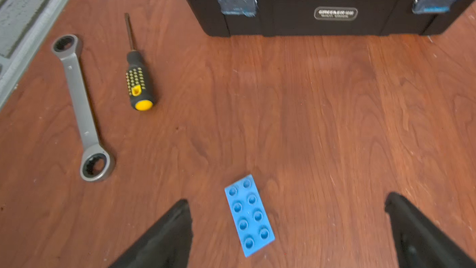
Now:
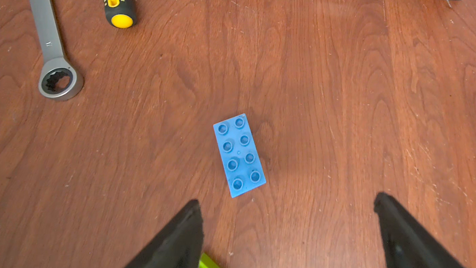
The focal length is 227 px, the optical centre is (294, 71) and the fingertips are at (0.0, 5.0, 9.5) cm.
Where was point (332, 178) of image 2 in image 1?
[337, 226]
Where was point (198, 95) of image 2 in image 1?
[210, 161]
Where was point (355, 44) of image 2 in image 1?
[345, 91]
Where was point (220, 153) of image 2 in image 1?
[232, 214]
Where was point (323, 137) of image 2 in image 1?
[325, 186]
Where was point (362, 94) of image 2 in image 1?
[357, 139]
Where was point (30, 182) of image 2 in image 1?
[76, 259]
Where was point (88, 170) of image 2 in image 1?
[122, 243]
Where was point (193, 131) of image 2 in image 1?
[208, 195]
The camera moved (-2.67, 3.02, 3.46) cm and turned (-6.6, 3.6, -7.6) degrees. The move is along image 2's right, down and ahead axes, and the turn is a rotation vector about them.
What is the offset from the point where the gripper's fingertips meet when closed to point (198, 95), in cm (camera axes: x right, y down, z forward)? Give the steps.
Match in image 1: (210, 161)
Lens distortion: small, but non-square pixels can throw off triangulation
Depth by eye: about 23.8 cm
Right of the camera: about -10.1 cm
Down from the camera: about 2.3 cm
Offset = (right, down, depth) - fingertips = (-10.1, 2.3, 23.8) - (0.0, 5.0, 9.5) = (-10.1, -2.7, 14.3) cm
Between the fingers? no
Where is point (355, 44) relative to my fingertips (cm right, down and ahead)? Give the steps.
Match in image 1: (345, 91)
Lens distortion: small
With the camera's turn undone = (345, 91) rotated by (6.6, -3.6, 7.6) degrees = (329, 70)
Disparity in x = 329 - 355 = -26 px
Pixels from centre = 329 - 294 = 35 px
Depth = (focal length * move right - pixels from centre * move ahead) / disparity = (227 * (-2.67) - 35 * 3.46) / (-26) = (-606.09 - 121.1) / (-26) = -727.19 / (-26) = 28.0 cm
Right of the camera = (x - centre x) * depth / focal length = (355 - 294) * 28.0 / 227 = 7.5 cm
Down from the camera = (y - centre y) * depth / focal length = (44 - 71) * 28.0 / 227 = -3.3 cm
Offset = (right, down, depth) - fingertips = (7.5, -3.3, 28.0) - (0.0, 5.0, 9.5) = (7.5, -8.3, 18.5) cm
Between the fingers? no
